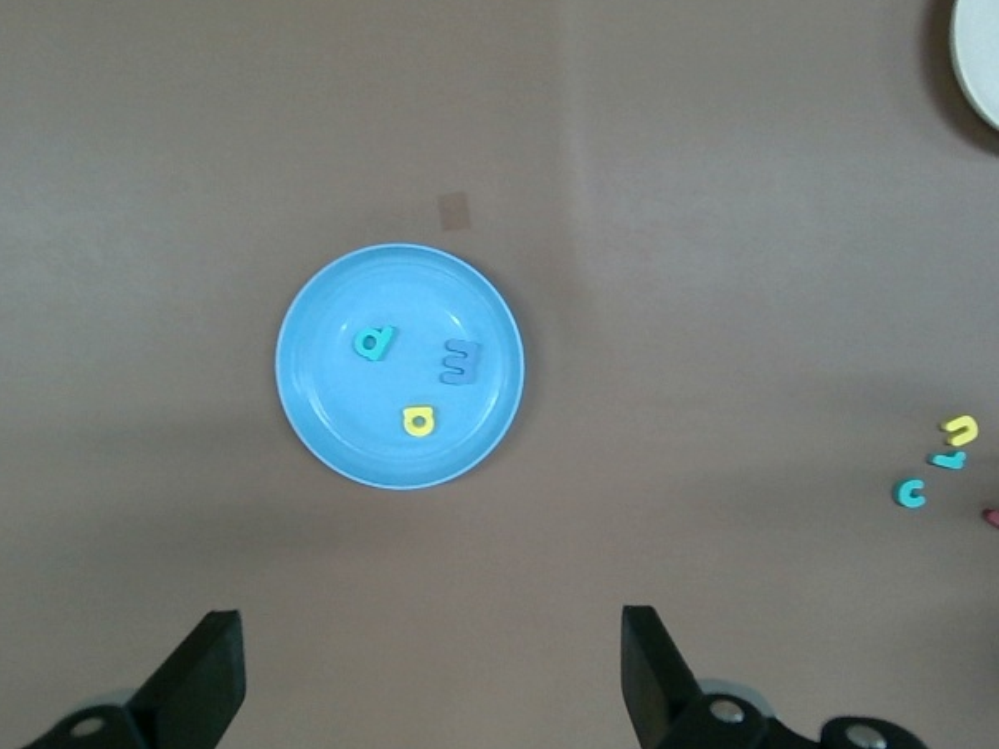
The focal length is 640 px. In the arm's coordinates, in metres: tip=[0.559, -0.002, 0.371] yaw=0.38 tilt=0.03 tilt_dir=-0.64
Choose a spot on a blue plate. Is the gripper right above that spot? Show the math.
Blue plate: at (398, 347)
Where the gripper would land: (456, 401)
Error right in the picture ≈ -0.047 m
Error up in the picture ≈ 0.047 m
Picture right, in the arm's axes = (cos(yaw), sin(yaw)) = (cos(0.38), sin(0.38)) = (0.929, 0.371)
Picture up, in the arm's axes = (-sin(yaw), cos(yaw)) = (-0.371, 0.929)
Move = error right × picture right + error up × picture up = -0.047 × (0.929, 0.371) + 0.047 × (-0.371, 0.929) = (-0.061, 0.026) m
Target = tip + move = (0.559, -0.002) + (-0.061, 0.026) = (0.498, 0.024) m
Length of the move = √((-0.061)² + 0.026²) = 0.066 m
Lined up (within 0.02 m)? 0.066 ≥ 0.02, so no
